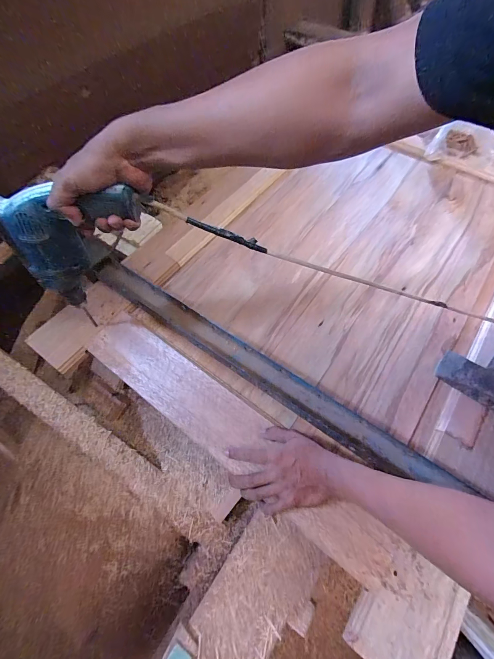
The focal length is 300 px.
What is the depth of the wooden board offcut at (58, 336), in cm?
59.7
